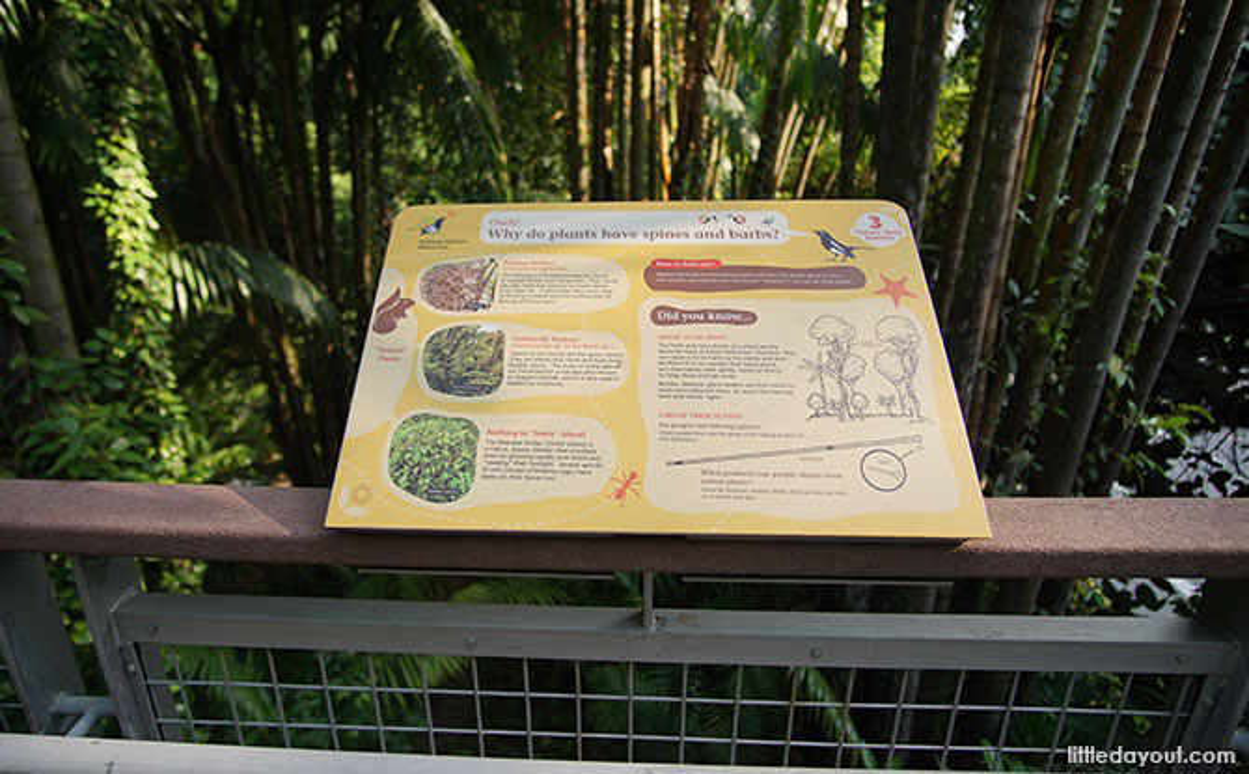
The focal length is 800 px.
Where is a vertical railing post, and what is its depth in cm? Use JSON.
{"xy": [110, 646], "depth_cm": 89.4}
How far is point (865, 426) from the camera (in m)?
0.816
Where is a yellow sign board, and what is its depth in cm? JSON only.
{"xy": [657, 375], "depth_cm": 84.6}
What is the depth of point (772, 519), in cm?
76.9
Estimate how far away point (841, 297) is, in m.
0.884
